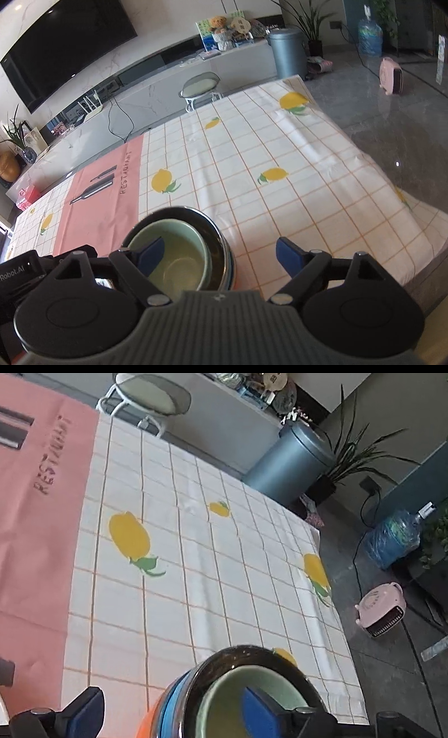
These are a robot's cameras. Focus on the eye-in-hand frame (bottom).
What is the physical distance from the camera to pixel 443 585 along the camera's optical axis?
2644 mm

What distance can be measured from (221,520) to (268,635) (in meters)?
0.17

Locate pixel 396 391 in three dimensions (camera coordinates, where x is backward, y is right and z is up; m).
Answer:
(-1.796, 0.959, 0.909)

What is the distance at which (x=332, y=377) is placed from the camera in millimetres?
1716

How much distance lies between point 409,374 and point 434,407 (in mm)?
287

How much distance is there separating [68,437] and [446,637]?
10.916 ft

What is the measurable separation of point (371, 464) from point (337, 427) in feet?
1.11

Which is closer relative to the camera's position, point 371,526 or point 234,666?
point 234,666

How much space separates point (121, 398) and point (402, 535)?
1.84 m

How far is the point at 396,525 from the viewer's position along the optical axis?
7.500 feet

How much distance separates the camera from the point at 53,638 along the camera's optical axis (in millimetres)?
246

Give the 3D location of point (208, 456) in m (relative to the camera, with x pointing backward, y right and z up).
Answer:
(-1.661, -0.059, 0.441)

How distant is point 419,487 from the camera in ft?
7.45

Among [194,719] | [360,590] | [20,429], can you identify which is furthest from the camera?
[360,590]

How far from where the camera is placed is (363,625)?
5.275 feet

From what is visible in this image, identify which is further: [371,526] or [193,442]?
[371,526]

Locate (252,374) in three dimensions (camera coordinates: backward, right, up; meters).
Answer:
(-1.566, 0.146, 0.808)

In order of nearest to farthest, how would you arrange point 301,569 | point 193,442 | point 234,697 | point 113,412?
point 234,697, point 301,569, point 113,412, point 193,442

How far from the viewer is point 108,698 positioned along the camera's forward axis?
9.70 inches

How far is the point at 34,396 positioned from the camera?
426 mm

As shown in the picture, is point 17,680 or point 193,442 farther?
point 193,442

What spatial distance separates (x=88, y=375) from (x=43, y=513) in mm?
1247

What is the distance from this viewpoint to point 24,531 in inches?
11.29
